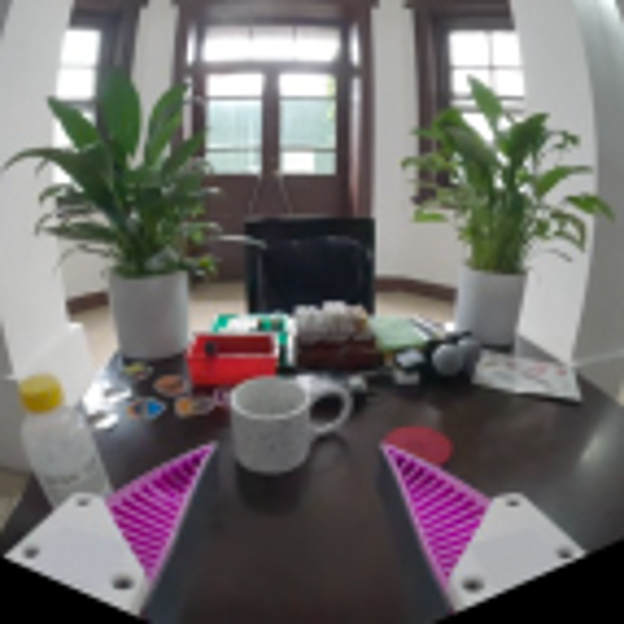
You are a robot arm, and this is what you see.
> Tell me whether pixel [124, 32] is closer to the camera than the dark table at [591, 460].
nope
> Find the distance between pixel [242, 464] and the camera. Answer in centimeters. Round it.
It's roughly 42 centimeters from the lens.
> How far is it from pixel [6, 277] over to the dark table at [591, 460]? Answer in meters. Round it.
Roughly 1.57 meters.
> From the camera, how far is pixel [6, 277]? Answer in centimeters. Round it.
Somewhere near 98 centimeters.
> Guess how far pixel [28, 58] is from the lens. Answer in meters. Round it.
The camera is 0.84 meters from pixel [28, 58].
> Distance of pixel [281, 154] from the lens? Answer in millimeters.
Its depth is about 3529 millimeters.
